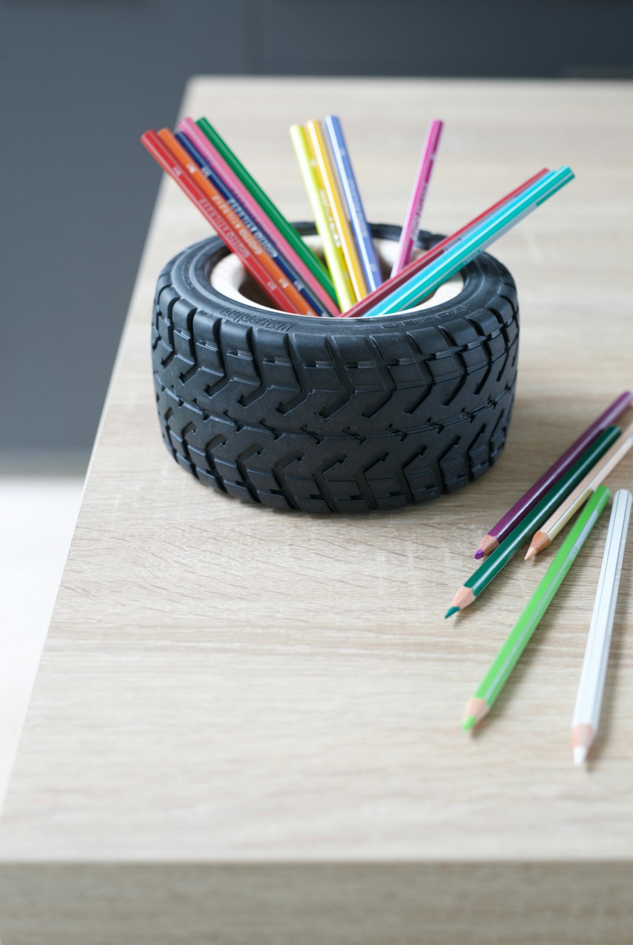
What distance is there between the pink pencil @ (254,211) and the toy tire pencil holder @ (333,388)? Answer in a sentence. The Euclidean distance from the pink pencil @ (254,211) to the toy tire pencil holder @ (333,388) measures 4.4 inches.
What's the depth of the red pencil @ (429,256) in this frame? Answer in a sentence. The z-distance from the camera to the red pencil @ (429,256) is 25.3 inches.
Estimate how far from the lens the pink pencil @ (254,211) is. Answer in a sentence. From the lens, the pink pencil @ (254,211) is about 25.3 inches away.
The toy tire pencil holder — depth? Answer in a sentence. From the look of it, the toy tire pencil holder is 22.8 inches from the camera.
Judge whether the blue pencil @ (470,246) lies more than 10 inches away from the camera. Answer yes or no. yes
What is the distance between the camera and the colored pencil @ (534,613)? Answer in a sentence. The colored pencil @ (534,613) is at a depth of 21.9 inches.
